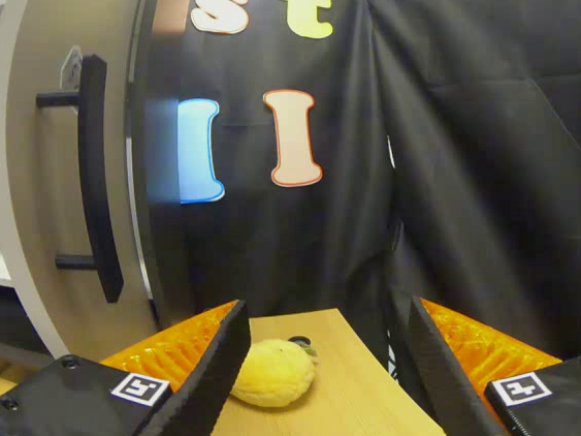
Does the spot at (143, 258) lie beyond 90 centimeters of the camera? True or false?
false
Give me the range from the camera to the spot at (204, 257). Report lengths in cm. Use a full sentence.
The z-distance from the camera to the spot at (204, 257) is 88.7 centimeters.
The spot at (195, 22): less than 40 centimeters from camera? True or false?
false
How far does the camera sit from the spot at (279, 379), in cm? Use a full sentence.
Relative to the camera, the spot at (279, 379) sits at a depth of 52.9 centimeters.
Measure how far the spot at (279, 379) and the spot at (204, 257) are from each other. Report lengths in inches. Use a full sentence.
In the real scene, the spot at (279, 379) and the spot at (204, 257) are separated by 18.1 inches, point to point.
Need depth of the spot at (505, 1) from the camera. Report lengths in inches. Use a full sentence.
Seen from the camera, the spot at (505, 1) lies at a depth of 20.0 inches.
